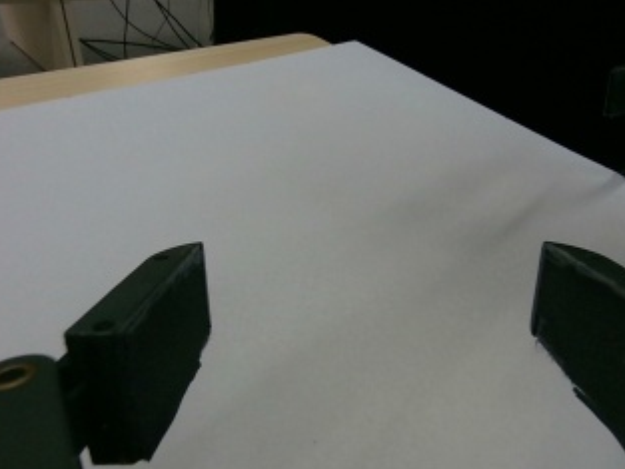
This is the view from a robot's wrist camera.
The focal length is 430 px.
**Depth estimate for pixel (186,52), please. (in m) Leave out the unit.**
0.558

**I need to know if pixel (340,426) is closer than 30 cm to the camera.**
yes

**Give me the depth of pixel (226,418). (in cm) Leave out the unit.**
20.6

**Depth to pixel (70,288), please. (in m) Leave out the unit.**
0.247

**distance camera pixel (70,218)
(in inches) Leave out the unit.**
11.3

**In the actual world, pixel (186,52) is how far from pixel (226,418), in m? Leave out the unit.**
0.489

